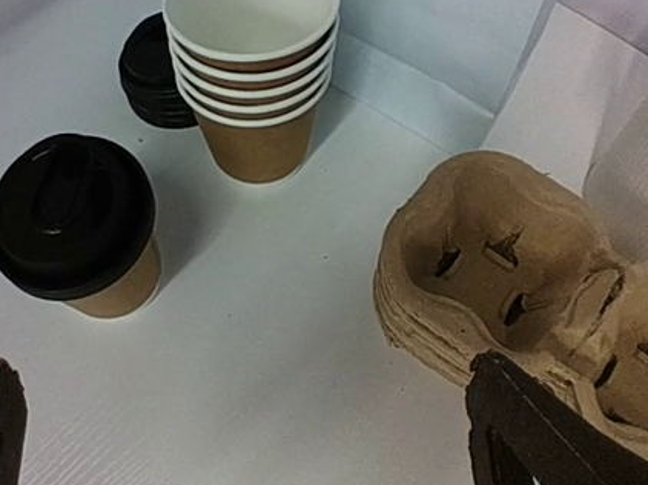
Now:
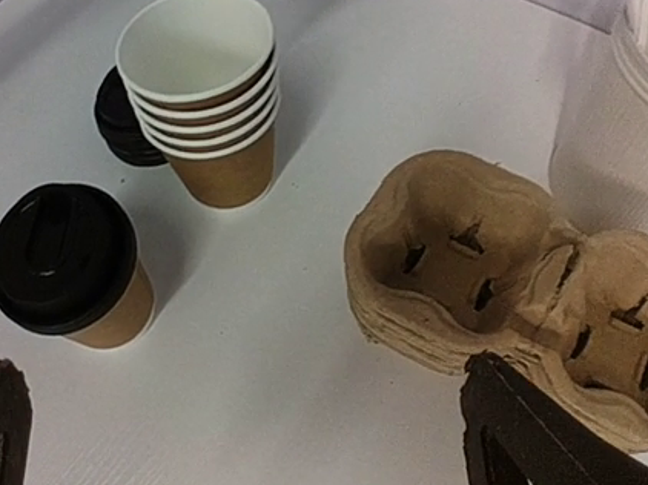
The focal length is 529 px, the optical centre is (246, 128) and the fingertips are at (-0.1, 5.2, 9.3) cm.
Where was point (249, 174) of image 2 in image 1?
[281, 150]
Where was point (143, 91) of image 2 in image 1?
[187, 42]
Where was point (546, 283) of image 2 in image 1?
[588, 306]
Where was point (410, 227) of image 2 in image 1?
[449, 229]
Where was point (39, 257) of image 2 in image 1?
[46, 212]
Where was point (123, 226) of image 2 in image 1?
[143, 189]
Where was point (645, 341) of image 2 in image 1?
out of view
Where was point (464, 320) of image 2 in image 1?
[496, 334]
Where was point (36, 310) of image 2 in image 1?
[35, 271]
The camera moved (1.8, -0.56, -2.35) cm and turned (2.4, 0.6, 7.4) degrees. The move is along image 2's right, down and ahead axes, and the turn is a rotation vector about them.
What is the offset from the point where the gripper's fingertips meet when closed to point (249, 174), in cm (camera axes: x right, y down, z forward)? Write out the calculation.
Match in image 1: (281, 150)
Lens distortion: small
With the camera's turn undone = (281, 150) rotated by (-2.4, -0.6, -7.4) degrees = (280, 168)
Disparity in x = 280 − 249 = 31 px
Pixels from centre = 280 − 246 = 34 px
Depth = (focal length × move right − pixels from centre × move ahead) ÷ disparity = (529 × 1.8 − 34 × (-2.35)) ÷ 31 = (952.2 − (-79.9)) ÷ 31 = 1032.1 ÷ 31 = 33.3 cm
Right of the camera = (x − centre x) × depth ÷ focal length = (249 − 246) × 33.3 ÷ 529 = 0.2 cm
Down from the camera = (y − centre y) × depth ÷ focal length = (174 − 128) × 33.3 ÷ 529 = 2.9 cm
From the fingertips = (right, down, depth) − fingertips = (0.2, 2.9, 33.3) − (-0.1, 5.2, 9.3) = (0.3, -2.3, 24.0) cm
Would the fingertips close on that exact spot? no
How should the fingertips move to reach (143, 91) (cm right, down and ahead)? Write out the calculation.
Match in image 1: (187, 42)
Lens distortion: small
With the camera's turn undone = (187, 42) rotated by (-2.4, -0.6, -7.4) degrees = (173, 73)
Disparity in x = 173 − 143 = 30 px
Pixels from centre = 173 − 246 = -73 px
Depth = (focal length × move right − pixels from centre × move ahead) ÷ disparity = (529 × 1.8 − (-73) × (-2.35)) ÷ 30 = (952.2 − 171.55) ÷ 30 = 780.65 ÷ 30 = 26.0 cm
Right of the camera ≈ -5.2 cm
Down from the camera ≈ -1.9 cm
From the fingertips = (right, down, depth) − fingertips = (-5.2, -1.9, 26.0) − (-0.1, 5.2, 9.3) = (-5.1, -7.1, 16.7) cm
Would the fingertips close on that exact spot? no
